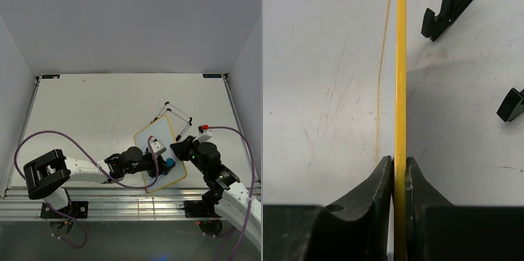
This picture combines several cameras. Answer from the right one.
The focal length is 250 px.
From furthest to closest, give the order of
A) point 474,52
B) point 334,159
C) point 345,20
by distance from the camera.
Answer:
point 345,20 > point 334,159 > point 474,52

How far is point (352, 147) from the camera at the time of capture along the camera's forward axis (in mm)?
369

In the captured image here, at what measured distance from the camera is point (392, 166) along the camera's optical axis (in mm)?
137

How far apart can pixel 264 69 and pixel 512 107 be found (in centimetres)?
60.6

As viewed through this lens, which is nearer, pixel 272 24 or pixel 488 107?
pixel 488 107

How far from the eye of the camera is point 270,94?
0.577 metres

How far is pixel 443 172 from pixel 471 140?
0.047 metres

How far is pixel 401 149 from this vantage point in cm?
12.4

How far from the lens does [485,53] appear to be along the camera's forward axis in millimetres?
269

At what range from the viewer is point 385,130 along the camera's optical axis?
33.7 cm

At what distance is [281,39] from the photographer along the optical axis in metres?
0.605

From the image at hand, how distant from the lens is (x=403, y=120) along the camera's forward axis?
128 mm

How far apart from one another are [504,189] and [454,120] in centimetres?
9.1

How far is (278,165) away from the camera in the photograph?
1.608 feet

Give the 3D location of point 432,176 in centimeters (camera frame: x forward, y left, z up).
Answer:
(27.7, -4.4, -5.2)

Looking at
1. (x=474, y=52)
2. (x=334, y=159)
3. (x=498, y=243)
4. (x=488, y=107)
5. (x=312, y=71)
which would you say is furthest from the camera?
(x=312, y=71)

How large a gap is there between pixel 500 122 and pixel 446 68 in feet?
0.316

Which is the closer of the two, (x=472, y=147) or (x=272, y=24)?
(x=472, y=147)

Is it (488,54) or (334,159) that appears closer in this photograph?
(488,54)

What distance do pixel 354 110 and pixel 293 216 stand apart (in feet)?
1.166

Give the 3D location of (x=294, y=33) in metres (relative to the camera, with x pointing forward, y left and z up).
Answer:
(0.567, 0.218, 0.215)

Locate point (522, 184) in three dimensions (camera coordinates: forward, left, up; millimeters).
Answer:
(217, -117, -50)

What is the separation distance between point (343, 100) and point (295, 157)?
0.148 m
